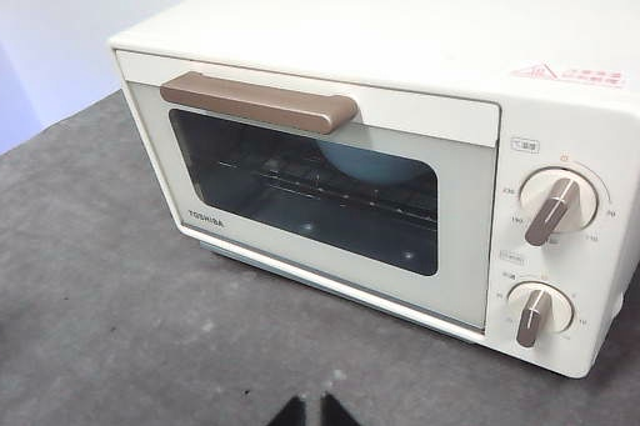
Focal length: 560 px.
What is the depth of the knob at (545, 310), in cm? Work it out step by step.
True span: about 2.9 cm
Edges: (519, 316), (571, 305)
Apparent span = sqrt((571 - 519)^2 + (316 - 305)^2) = 53 px
Distance from the camera = focal length * true span / apparent span = 560 * 2.9 / 53 = 30.6 cm
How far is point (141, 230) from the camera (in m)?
0.582
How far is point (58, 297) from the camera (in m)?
0.519
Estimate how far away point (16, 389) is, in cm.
44.3
